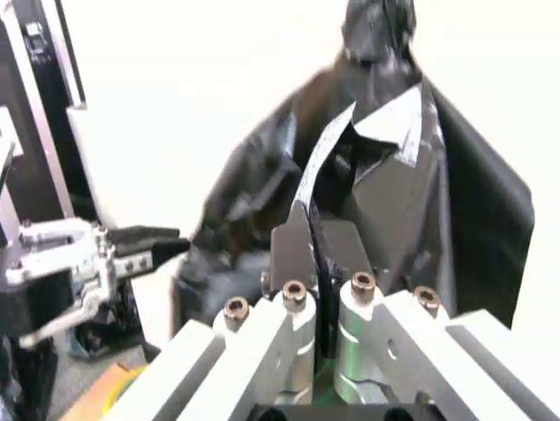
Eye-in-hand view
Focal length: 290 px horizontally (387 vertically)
please estimate depth for the point at <518, 203>
248 mm.
Looking at this photo, what's the depth of the point at <543, 143>?
274 mm.
Depth estimate for the point at <200, 72>, please.
439 mm.
